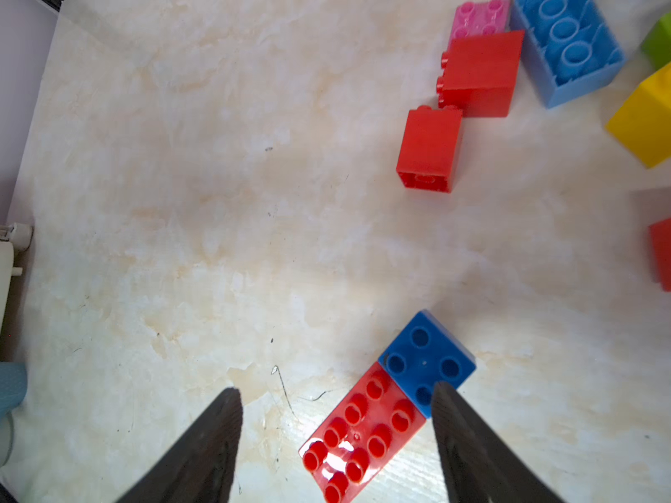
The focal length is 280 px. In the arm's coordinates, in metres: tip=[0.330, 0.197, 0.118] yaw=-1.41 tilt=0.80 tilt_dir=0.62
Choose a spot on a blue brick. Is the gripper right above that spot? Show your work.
Blue brick: at (423, 359)
Where the gripper would land: (378, 375)
Offset right in the picture ≈ 0.023 m
Offset up in the picture ≈ 0.008 m
Picture right, in the arm's axes = (cos(yaw), sin(yaw)) = (cos(-1.41), sin(-1.41)) = (0.160, -0.987)
Picture up, in the arm's axes = (-sin(yaw), cos(yaw)) = (0.987, 0.160)
Move = offset right · picture right + offset up · picture up = 0.023 · (0.160, -0.987) + 0.008 · (0.987, 0.160) = (0.012, -0.021) m
New position = tip + move = (0.330, 0.197) + (0.012, -0.021) = (0.342, 0.176) m
Length of the move = √(0.012² + (-0.021)²) = 0.024 m
Lined up (within 0.02 m)? 0.024 ≥ 0.02, so no
